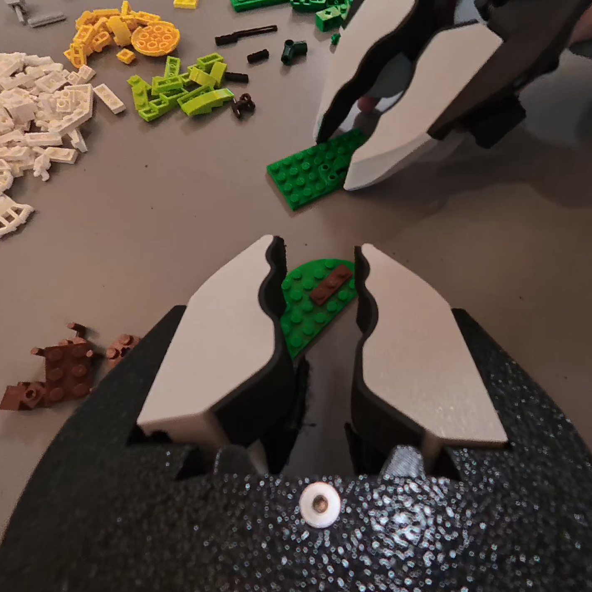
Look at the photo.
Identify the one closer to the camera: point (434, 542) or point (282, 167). point (434, 542)
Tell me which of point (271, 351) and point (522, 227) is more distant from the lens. point (522, 227)
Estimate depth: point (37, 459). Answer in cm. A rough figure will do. 15
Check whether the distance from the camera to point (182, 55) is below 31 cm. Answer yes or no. yes
